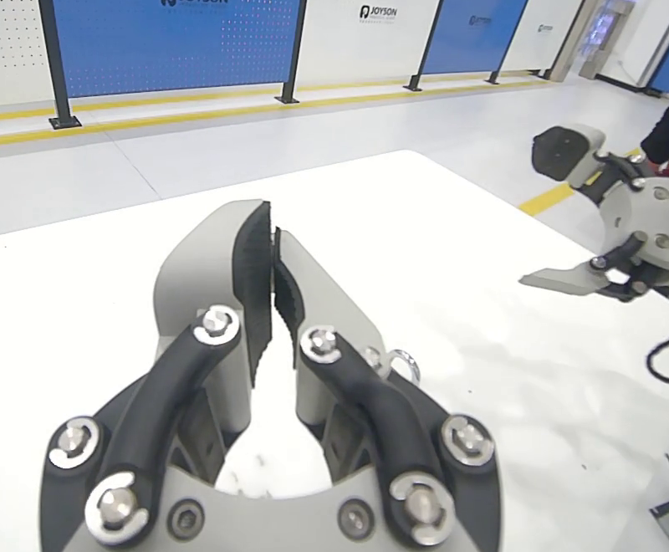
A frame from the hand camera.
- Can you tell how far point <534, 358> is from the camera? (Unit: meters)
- 0.483 m.
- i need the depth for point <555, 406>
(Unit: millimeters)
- 439 mm.
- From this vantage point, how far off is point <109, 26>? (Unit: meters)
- 1.687 m.
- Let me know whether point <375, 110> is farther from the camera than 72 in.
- Yes.
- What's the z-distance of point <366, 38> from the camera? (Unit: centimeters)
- 291.2 cm.
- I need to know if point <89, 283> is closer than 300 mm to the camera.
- No.
